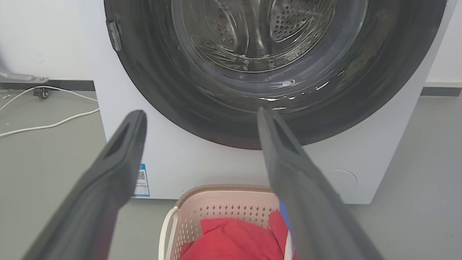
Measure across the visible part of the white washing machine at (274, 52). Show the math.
Physical size ≈ 59.8 cm
Endpoints: (88, 52), (436, 52)
Size in the image = 436 − 88 = 348 px
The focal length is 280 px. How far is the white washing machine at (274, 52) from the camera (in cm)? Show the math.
Depth = focal length × physical size ÷ size in the image = 280 × 59.8 ÷ 348 = 48.1 cm
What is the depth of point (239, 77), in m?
0.541
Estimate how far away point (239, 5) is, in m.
0.487
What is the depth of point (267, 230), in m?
0.548
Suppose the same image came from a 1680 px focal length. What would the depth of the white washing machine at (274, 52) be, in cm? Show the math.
Depth = focal length × physical size ÷ size in the image = 1680 × 59.8 ÷ 348 = 288.7 cm
